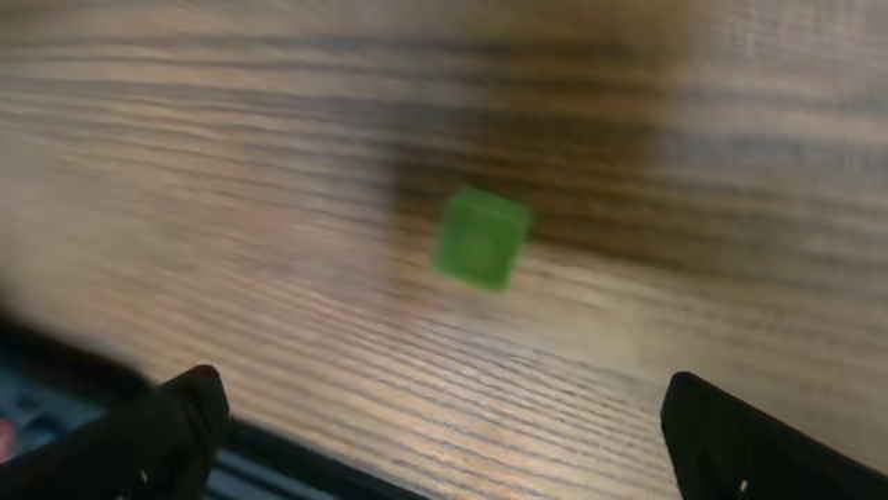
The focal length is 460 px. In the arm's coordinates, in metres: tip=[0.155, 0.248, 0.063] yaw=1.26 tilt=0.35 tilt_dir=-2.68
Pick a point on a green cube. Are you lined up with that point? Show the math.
Green cube: pixel (482, 240)
Spot straight below the gripper: (497, 285)
Offset right in the picture ≈ -0.002 m
Offset up in the picture ≈ 0.022 m
Picture right, in the arm's axes = (cos(yaw), sin(yaw)) = (cos(1.26), sin(1.26)) = (0.306, 0.952)
Picture up, in the arm's axes = (-sin(yaw), cos(yaw)) = (-0.952, 0.306)
Move = offset right · picture right + offset up · picture up = -0.002 · (0.306, 0.952) + 0.022 · (-0.952, 0.306) = (-0.022, 0.005) m
Target = tip + move = (0.155, 0.248) + (-0.022, 0.005) = (0.133, 0.253) m
Distance to move = √((-0.022)² + 0.005²) = 0.023 m
Lined up (within 0.02 m)? 0.023 ≥ 0.02, so no
